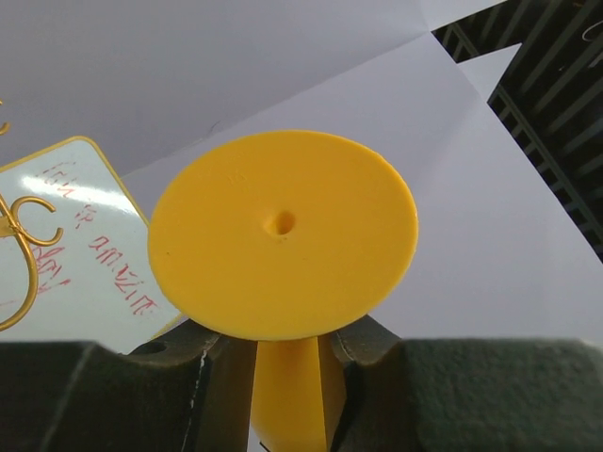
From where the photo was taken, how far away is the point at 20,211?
52.2 centimetres

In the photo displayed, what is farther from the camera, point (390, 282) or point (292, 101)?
point (292, 101)

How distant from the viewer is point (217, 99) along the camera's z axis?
74.3 cm

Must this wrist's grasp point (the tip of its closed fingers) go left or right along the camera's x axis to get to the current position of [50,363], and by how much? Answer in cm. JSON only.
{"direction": "left", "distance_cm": 1.6}

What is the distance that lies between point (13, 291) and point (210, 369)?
0.603 meters

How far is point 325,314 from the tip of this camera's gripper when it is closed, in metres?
0.064

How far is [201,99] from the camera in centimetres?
72.4

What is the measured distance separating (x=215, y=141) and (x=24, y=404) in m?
0.853

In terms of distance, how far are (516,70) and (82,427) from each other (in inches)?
102.80

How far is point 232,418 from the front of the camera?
8.5 centimetres

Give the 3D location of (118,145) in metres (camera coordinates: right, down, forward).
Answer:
(-0.380, -0.173, 0.747)

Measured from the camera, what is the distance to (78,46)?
0.526 meters

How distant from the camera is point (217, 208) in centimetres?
10.3

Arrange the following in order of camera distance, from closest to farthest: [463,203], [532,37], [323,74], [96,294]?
[96,294]
[463,203]
[323,74]
[532,37]

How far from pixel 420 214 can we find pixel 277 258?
0.658 meters

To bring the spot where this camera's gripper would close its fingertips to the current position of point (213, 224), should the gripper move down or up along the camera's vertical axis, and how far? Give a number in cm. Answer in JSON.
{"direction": "up", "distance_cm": 2.0}

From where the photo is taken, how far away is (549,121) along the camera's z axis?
2089 mm

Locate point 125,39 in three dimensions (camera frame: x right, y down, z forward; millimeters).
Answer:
(-266, -285, 544)

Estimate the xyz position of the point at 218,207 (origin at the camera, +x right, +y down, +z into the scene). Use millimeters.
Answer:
(-24, -6, 103)

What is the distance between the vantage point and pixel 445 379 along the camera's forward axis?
32 millimetres

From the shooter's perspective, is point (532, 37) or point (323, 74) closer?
point (323, 74)

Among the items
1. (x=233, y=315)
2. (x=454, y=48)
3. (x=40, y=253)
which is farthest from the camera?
(x=454, y=48)

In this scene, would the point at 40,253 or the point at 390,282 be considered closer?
the point at 390,282

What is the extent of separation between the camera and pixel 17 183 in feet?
1.702

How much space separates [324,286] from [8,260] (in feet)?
1.965

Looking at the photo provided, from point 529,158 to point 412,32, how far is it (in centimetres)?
197.7

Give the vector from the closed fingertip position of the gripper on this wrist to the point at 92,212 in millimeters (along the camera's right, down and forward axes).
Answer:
(-330, -48, 434)
